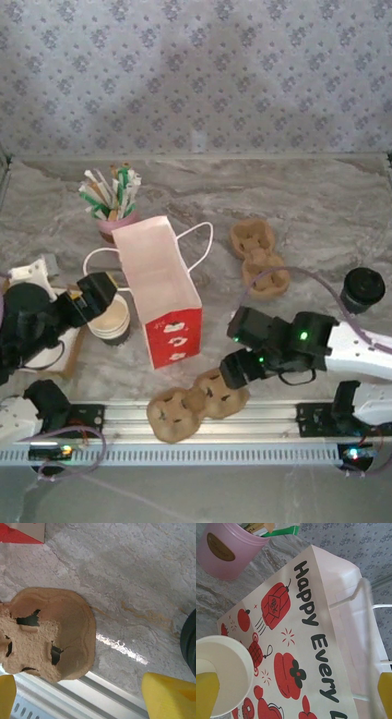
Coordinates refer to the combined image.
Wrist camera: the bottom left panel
From the current fingertip position, the black lid at (195,645) is reached by moving 9.1 centimetres right, 0.3 centimetres up and 3.3 centimetres forward.
Along where the gripper points, the separation between its tips and the carrier at (27,633) is 5.4 centimetres.
The planar move that aligns the end effector with the carrier at (27,633) is 4.4 centimetres left and 0.2 centimetres up.
